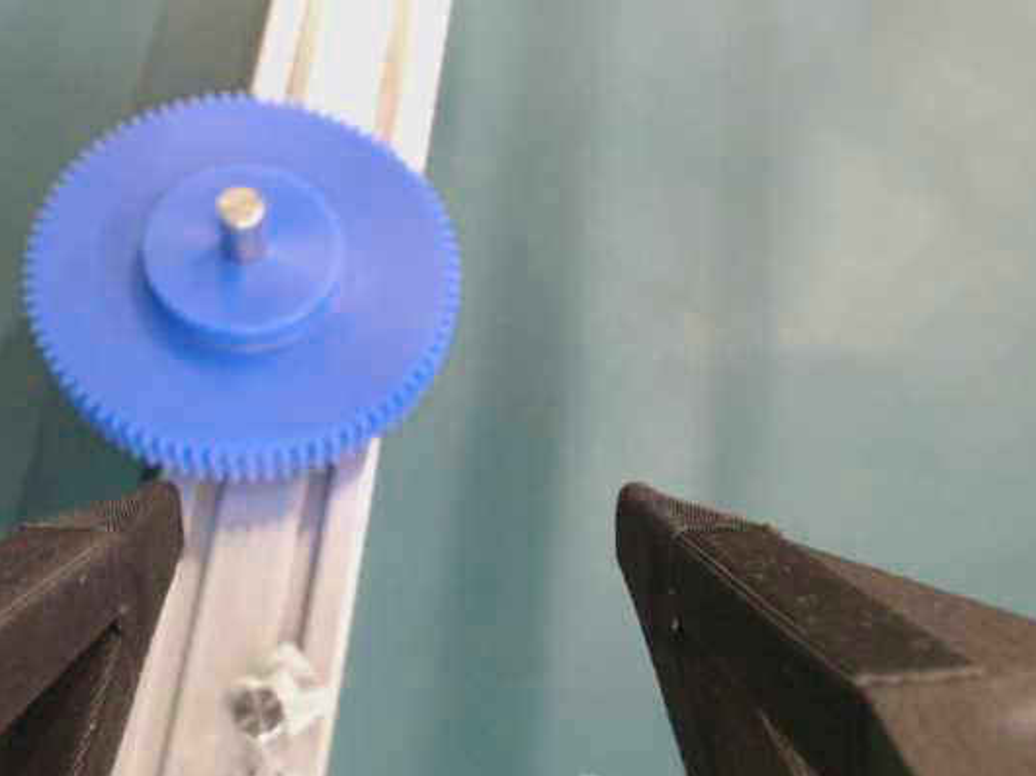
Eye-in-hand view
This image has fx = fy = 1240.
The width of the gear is 5 inches.
